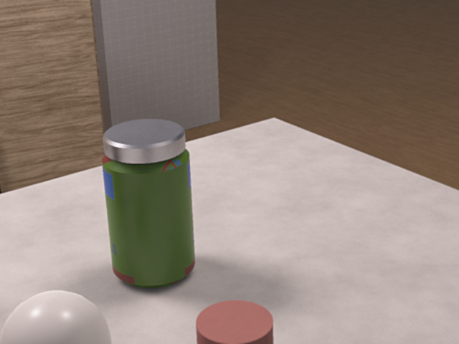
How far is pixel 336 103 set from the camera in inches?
127.68

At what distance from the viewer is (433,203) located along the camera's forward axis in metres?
0.725

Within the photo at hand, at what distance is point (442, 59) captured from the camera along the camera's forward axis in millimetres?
3813

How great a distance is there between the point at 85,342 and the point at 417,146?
2.445m

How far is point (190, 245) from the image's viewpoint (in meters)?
0.606

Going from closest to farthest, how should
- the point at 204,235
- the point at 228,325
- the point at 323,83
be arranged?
1. the point at 228,325
2. the point at 204,235
3. the point at 323,83

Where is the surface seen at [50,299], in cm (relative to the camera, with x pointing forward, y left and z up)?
(46.8, 10.5, -7.5)

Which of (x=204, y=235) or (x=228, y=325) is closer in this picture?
(x=228, y=325)

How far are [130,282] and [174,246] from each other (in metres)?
0.044

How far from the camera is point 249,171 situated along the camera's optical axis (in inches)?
31.75

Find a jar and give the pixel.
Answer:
(148,202)

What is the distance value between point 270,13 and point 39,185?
4.219 meters

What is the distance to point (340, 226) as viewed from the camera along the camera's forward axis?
68.9 cm

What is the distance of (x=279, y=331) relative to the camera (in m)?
0.547

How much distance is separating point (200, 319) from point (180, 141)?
275mm

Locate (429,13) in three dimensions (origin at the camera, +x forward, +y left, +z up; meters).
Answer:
(4.756, -1.189, 0.946)

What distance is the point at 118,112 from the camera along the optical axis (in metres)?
2.800

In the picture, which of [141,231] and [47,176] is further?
[47,176]
